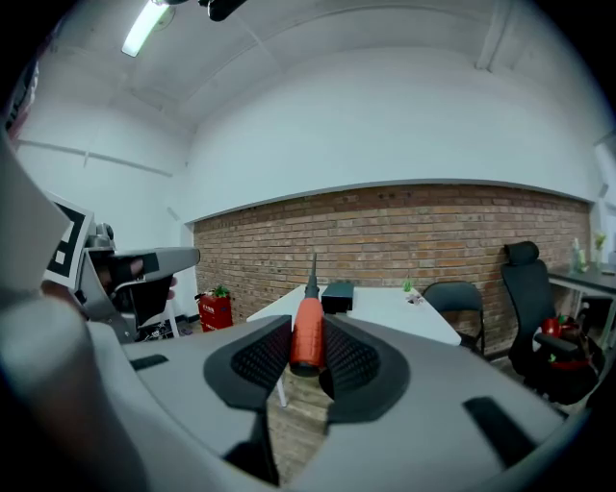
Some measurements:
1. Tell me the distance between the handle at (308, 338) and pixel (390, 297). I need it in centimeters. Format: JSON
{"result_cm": 79.2}
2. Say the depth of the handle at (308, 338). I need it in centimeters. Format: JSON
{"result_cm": 9.9}
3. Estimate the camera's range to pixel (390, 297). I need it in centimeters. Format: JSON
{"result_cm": 71.3}
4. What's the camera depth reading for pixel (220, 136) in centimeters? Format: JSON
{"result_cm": 134.6}
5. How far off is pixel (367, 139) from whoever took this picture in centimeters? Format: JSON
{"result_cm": 77.9}
